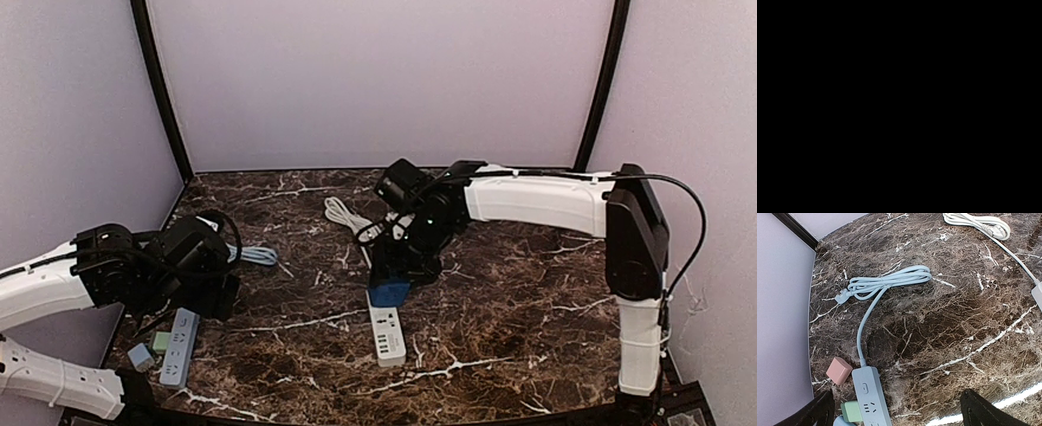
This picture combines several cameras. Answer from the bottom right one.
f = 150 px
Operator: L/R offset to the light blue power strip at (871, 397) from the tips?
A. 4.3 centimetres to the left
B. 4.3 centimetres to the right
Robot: A
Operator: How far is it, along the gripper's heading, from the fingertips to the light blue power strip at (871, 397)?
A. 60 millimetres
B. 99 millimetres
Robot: B
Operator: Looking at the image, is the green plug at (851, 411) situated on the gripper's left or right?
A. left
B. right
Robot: A
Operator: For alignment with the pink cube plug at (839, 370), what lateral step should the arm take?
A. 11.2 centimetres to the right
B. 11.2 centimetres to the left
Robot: B
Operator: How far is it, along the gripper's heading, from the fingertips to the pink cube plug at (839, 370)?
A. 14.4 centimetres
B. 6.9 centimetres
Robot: A
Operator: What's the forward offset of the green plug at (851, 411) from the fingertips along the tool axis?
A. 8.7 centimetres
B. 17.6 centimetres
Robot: A
